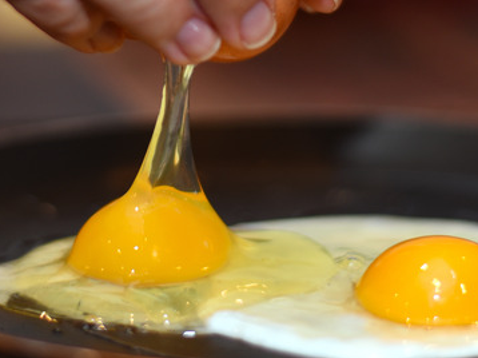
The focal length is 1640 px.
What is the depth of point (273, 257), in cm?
43.5
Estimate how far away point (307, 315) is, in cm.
39.9
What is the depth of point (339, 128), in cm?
53.3
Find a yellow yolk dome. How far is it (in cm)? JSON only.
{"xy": [438, 283], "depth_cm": 39.8}
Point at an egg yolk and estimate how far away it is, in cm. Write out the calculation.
Position in the image: (152, 238)
Opposite edges: (72, 247), (228, 230)
Apparent size = √((228 − 72)² + (247 − 230)²) = 157 px
Physical size ≈ 4.1 cm
Depth = focal length × physical size / apparent size = 1640 × 4.1 / 157 = 42.8 cm
